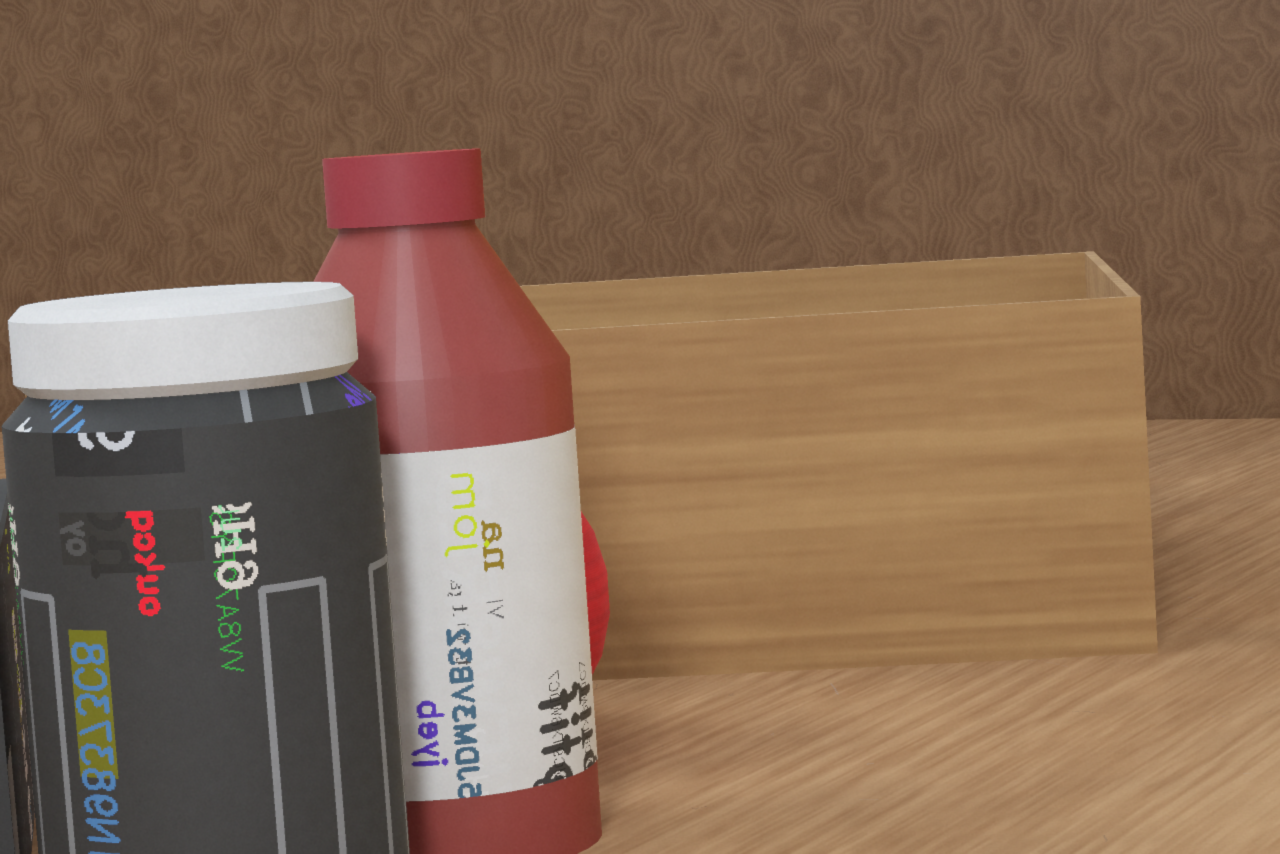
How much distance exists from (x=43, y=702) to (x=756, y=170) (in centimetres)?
83.9

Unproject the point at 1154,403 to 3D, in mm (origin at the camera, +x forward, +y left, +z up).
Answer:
(1276, -207, 9)

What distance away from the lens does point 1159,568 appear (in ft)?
2.937

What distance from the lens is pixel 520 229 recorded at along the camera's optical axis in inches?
55.35

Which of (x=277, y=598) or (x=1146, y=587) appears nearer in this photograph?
(x=277, y=598)

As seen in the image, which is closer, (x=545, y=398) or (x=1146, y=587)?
(x=545, y=398)

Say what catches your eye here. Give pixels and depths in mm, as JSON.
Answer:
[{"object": "jar", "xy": [203, 575], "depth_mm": 522}]

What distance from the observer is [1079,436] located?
0.761 meters

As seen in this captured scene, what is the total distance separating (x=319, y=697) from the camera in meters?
0.532

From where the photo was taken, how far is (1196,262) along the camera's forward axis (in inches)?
49.63

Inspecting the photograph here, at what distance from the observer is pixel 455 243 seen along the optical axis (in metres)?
0.591

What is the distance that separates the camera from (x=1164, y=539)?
3.116 ft

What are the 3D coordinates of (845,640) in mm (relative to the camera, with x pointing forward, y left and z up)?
(772, -50, -52)

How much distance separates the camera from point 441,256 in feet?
1.930

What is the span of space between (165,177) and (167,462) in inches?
39.09

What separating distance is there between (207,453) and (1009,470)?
0.291m

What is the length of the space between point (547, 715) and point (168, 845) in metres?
0.090

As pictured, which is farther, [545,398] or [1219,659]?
[1219,659]
